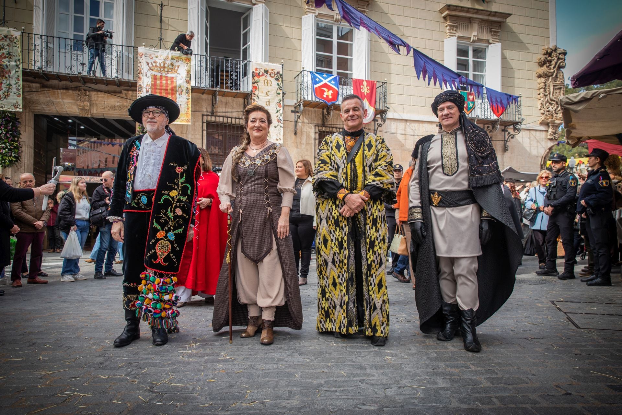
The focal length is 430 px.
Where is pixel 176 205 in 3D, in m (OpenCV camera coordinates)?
(-1.21, -0.02, 3.87)

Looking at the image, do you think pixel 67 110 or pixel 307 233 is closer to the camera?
pixel 307 233

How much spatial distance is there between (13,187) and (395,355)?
449 cm

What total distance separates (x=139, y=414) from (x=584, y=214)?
7696 mm

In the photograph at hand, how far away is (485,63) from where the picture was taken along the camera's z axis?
55.8 ft

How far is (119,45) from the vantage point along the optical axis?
1277cm

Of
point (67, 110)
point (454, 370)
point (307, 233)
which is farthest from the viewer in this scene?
point (67, 110)

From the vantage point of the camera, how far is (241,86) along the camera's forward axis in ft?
47.8

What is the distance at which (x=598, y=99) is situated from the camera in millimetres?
5172

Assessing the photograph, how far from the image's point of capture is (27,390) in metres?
2.64

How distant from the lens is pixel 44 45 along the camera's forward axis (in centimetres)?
1257

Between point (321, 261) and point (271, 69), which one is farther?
point (271, 69)

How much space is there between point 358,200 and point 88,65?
472 inches

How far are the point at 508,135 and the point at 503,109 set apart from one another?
2.74m

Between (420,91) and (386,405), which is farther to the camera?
(420,91)

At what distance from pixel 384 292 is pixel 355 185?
3.18 ft

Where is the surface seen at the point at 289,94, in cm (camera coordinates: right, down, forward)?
(-72, -382, 1459)

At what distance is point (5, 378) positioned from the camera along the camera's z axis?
285 cm

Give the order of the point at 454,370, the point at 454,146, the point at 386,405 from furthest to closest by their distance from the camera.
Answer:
1. the point at 454,146
2. the point at 454,370
3. the point at 386,405

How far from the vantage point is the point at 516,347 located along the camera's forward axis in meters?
3.58

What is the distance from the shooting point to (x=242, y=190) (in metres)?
3.93

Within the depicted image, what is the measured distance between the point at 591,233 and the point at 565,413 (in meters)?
5.99

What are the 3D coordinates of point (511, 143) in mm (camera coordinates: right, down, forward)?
(8029, -2560, 17234)
